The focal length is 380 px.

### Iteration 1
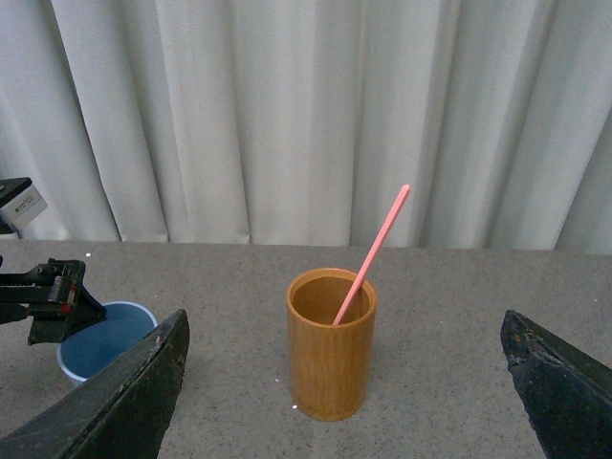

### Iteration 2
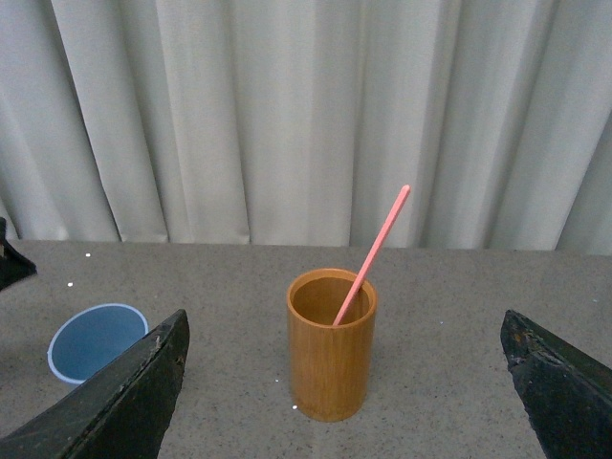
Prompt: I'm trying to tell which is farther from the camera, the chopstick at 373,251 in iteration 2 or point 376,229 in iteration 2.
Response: Point 376,229 in iteration 2 is farther.

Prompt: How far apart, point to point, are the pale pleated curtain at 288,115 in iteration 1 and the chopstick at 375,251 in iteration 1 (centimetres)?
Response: I'd say 28.7 centimeters.

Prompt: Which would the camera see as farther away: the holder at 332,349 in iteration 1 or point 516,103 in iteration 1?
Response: Point 516,103 in iteration 1 is further.

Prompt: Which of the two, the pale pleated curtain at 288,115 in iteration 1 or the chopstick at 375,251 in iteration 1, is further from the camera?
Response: The pale pleated curtain sits farther back.

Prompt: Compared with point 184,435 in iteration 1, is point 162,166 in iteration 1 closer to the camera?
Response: No.

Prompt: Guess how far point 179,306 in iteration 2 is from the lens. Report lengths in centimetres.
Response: I'd say 51.7 centimeters.

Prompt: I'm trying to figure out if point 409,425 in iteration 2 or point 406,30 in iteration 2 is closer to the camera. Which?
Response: I'd say point 409,425 in iteration 2.

